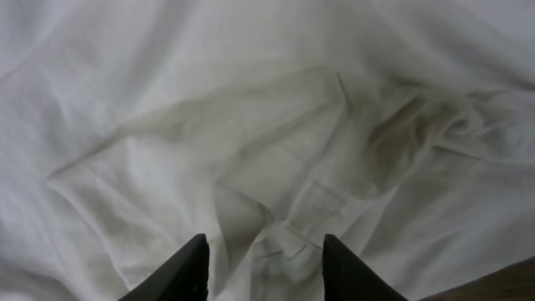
vertical error from the gripper axis to the white fabric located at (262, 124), wrist view: Up: 3 cm
the white fabric depth along approach from the jaw tips: 5 cm
